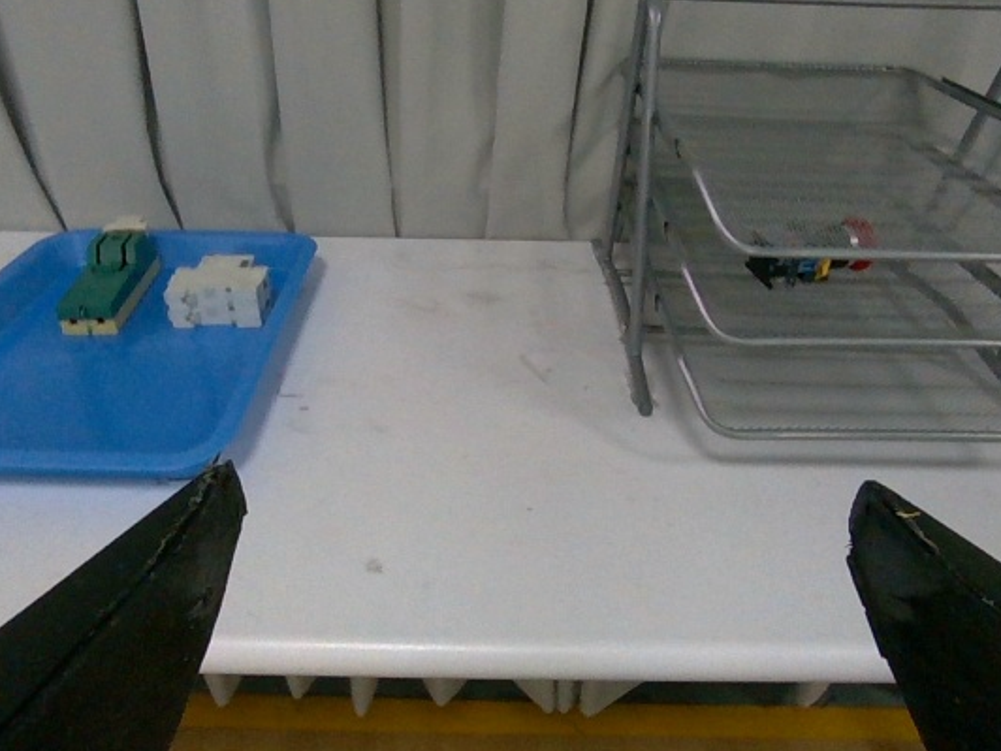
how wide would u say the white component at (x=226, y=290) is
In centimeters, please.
I'd estimate 8.0 cm.

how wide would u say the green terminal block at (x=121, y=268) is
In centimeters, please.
I'd estimate 5.4 cm.

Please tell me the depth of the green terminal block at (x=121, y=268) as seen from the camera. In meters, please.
0.628 m, roughly.

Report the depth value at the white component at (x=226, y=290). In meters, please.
Around 0.589 m.

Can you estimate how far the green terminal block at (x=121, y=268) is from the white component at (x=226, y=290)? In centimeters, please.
roughly 11.1 cm

